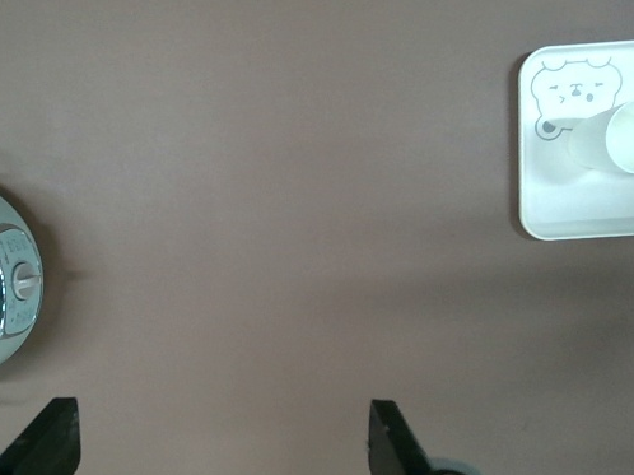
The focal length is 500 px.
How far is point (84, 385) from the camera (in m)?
0.63
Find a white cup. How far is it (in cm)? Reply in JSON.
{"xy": [616, 139], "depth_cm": 49.1}
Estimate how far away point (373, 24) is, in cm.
57.0
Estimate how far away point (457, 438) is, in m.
0.62
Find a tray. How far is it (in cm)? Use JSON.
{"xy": [569, 82], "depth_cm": 56.6}
